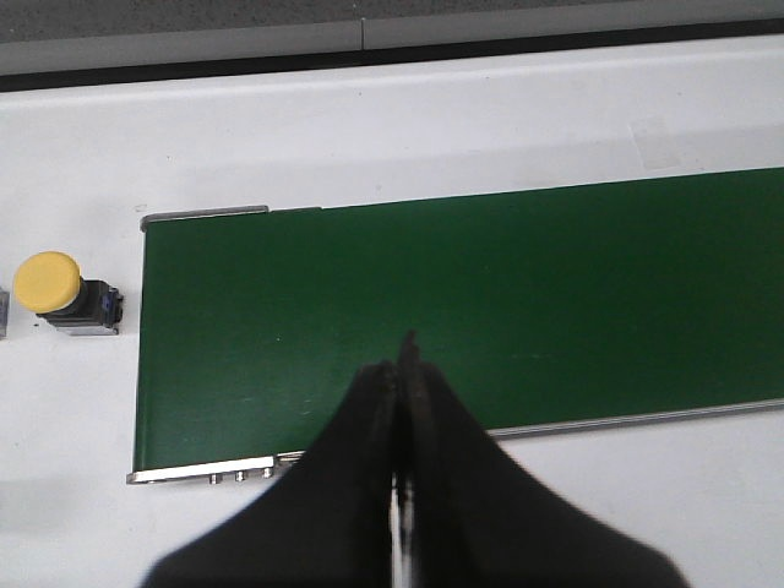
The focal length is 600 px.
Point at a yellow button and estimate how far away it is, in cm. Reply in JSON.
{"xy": [47, 282], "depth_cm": 35.3}
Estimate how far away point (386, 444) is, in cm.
8.5
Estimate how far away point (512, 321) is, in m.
0.36
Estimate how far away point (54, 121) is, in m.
0.48
